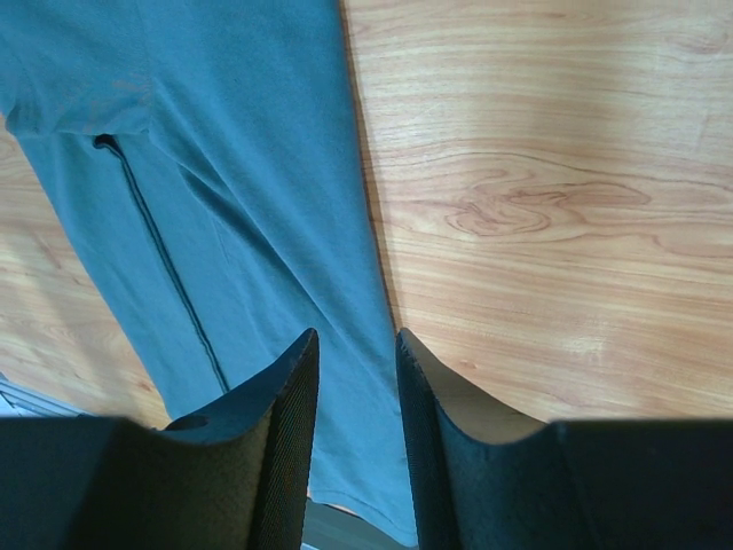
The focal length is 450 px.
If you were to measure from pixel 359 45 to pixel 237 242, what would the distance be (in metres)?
0.13

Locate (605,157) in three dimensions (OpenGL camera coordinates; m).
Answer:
(0.093, 0.044, -0.168)

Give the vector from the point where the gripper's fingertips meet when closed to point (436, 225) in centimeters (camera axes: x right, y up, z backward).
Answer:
(3.8, 4.3, -6.6)

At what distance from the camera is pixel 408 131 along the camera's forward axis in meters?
0.19

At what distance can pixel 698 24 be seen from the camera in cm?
13.5

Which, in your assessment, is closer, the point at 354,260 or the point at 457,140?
the point at 457,140

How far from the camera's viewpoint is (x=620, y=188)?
0.564 ft

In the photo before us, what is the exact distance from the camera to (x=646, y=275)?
188 mm

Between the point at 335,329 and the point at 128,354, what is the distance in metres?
0.29

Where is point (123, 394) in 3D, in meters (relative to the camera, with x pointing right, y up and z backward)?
(-0.282, -0.144, -0.521)

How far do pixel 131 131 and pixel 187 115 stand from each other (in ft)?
0.15

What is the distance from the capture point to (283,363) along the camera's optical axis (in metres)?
0.11

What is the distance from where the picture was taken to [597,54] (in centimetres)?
15.0

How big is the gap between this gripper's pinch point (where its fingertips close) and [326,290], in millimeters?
104

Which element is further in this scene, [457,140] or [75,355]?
[75,355]

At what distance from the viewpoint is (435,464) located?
64 mm

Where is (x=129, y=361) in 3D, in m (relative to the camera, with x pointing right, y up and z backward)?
(-0.239, -0.091, -0.454)

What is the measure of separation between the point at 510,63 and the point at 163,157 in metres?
0.19

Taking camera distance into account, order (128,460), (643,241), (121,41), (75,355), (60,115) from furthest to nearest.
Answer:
(75,355), (60,115), (121,41), (643,241), (128,460)

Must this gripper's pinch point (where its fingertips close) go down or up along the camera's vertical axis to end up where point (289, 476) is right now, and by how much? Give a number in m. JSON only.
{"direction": "down", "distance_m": 0.017}

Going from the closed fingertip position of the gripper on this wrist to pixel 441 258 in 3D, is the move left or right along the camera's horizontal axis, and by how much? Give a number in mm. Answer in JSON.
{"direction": "right", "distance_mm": 42}

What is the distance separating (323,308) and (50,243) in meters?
0.27

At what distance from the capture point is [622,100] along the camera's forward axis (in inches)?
6.08

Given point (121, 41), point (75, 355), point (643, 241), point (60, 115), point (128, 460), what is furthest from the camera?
point (75, 355)

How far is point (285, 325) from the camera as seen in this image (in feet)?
0.96

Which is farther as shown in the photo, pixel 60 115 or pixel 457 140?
pixel 60 115

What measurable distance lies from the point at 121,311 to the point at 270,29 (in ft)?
0.95
